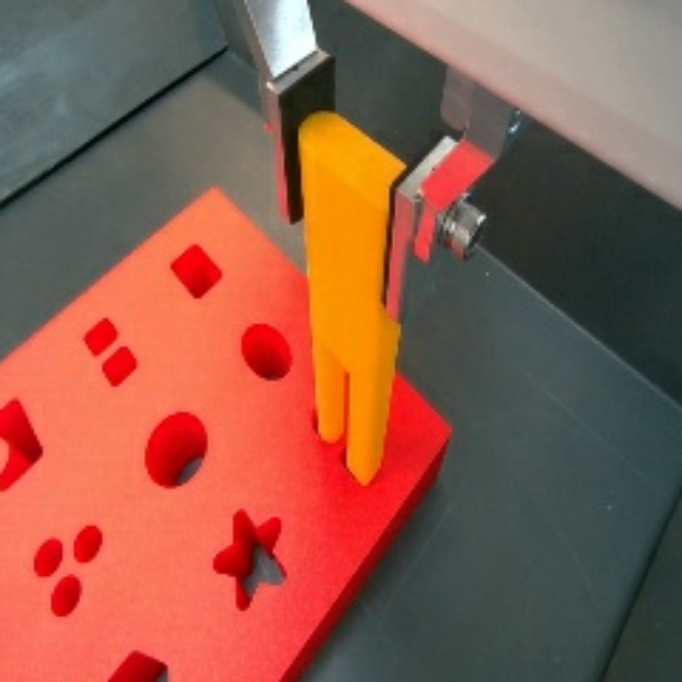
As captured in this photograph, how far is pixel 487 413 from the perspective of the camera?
315mm

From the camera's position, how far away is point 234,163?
43.3 centimetres

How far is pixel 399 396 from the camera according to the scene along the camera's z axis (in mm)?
267

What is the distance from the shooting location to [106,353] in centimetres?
28.2

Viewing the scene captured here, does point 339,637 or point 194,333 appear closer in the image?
point 339,637

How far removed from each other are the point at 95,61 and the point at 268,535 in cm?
42.2

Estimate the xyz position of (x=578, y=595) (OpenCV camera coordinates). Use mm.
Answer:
(141, 113, 265)

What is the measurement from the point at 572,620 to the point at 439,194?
0.791ft

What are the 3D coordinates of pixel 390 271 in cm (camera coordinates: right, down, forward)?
(1.4, -1.5, 12.7)

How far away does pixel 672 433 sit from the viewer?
0.307 meters

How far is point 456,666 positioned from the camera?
250mm

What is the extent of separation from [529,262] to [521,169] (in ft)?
0.193

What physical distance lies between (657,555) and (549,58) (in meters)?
0.281

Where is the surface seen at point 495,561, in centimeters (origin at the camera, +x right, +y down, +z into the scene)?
(9.5, 10.1, 27.4)

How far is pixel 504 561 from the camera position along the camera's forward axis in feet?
0.898

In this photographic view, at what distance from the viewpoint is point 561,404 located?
1.042 feet

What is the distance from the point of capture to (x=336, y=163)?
0.127m

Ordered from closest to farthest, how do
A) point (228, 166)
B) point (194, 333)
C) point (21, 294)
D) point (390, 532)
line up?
point (390, 532), point (194, 333), point (21, 294), point (228, 166)

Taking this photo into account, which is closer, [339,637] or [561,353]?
[339,637]

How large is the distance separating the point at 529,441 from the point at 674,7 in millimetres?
278

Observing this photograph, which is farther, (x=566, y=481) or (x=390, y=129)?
(x=390, y=129)

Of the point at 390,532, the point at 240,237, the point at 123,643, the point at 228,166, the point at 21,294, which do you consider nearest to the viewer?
the point at 123,643

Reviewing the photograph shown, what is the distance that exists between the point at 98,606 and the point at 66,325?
14.6 cm
